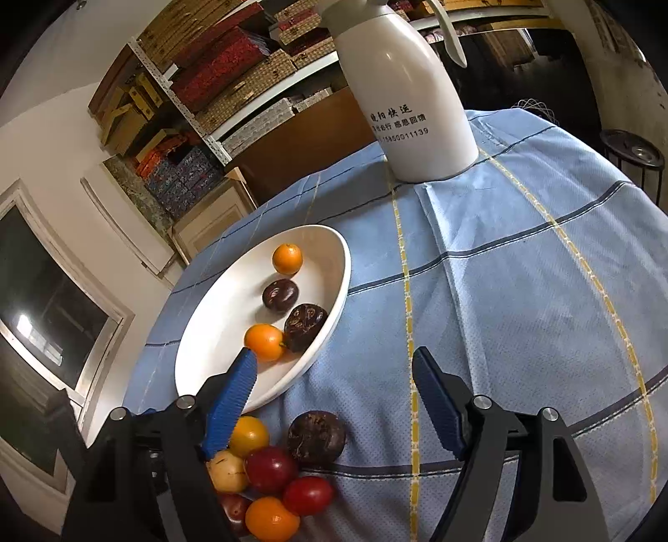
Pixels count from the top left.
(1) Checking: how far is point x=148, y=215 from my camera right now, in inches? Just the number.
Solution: 49.0
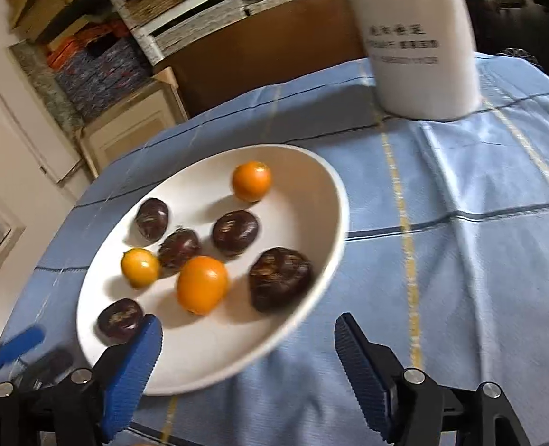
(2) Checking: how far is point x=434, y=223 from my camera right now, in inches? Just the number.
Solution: 7.5
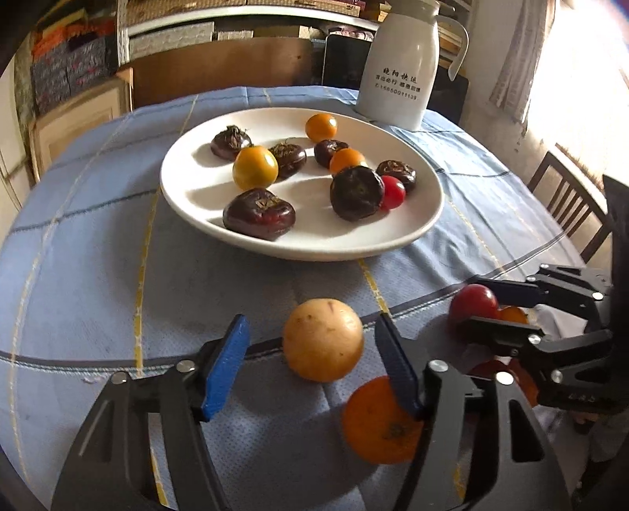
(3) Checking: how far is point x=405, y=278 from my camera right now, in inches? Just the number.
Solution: 6.5
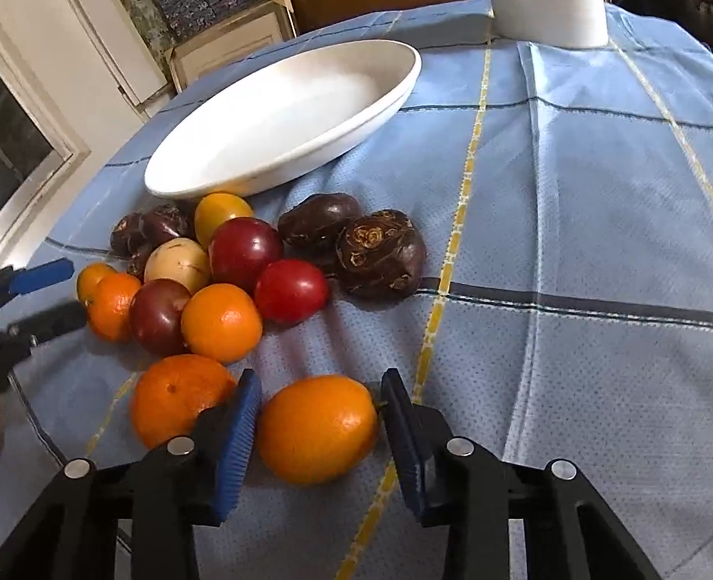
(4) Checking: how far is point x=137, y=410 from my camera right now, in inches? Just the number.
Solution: 4.3
